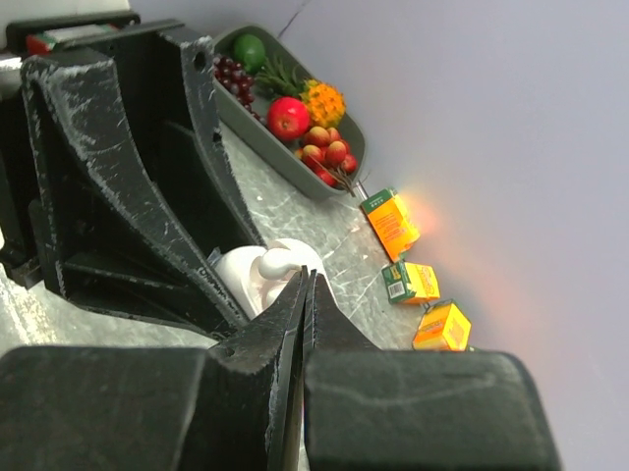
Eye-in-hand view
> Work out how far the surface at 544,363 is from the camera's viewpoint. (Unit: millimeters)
It's 757 mm away.
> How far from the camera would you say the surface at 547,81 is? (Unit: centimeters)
That's 64 cm.
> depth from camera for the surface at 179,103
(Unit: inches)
Maybe 6 in.
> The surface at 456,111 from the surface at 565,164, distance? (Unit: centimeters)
approx 21 cm
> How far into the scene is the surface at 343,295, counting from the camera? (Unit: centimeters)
I'd say 69 cm.
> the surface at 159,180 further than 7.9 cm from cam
Yes.
